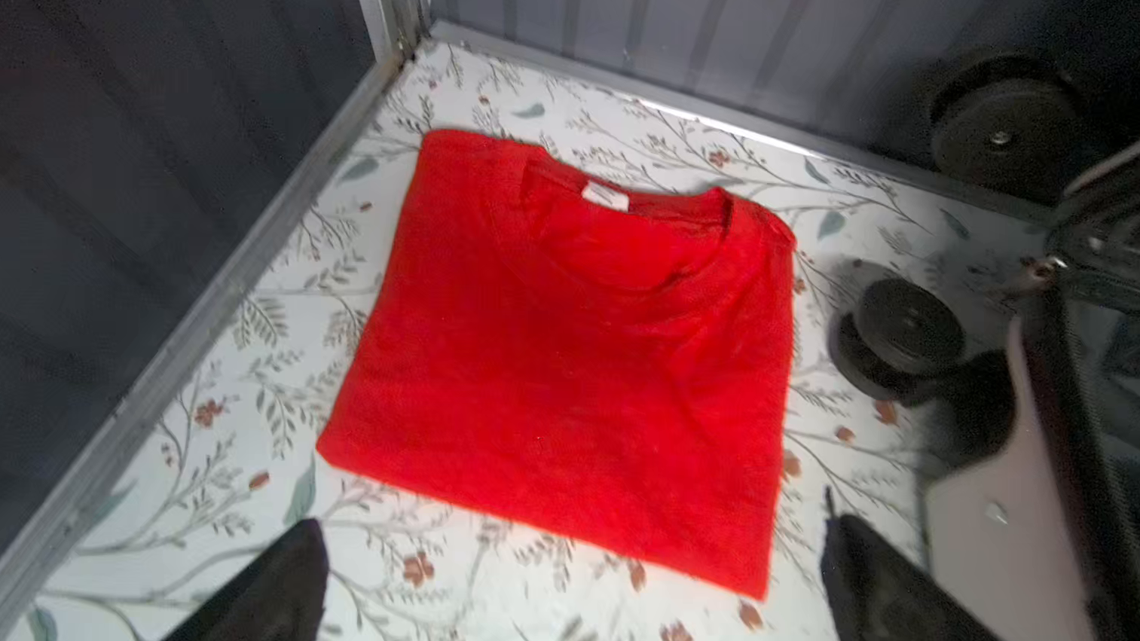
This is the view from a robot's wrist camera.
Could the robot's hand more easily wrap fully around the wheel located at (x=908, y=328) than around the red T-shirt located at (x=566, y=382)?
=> yes
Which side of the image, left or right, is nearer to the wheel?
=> right
